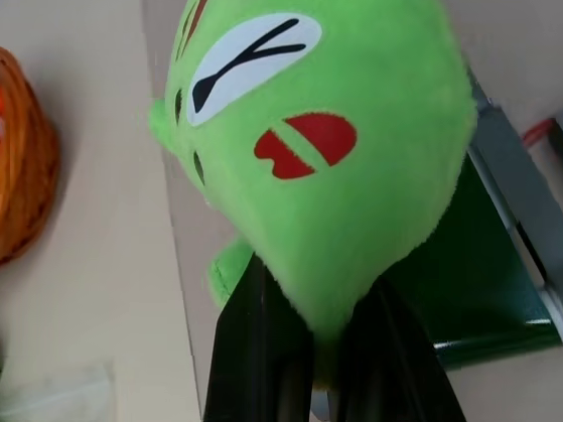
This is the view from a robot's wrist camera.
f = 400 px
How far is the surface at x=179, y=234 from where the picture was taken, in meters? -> 0.301 meters
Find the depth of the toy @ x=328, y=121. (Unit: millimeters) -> 67 millimeters
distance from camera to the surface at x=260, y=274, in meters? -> 0.068 meters
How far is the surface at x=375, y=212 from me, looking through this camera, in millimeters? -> 64 millimeters
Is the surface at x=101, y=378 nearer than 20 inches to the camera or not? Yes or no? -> Yes
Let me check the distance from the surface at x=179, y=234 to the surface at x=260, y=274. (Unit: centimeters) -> 24.4 centimeters
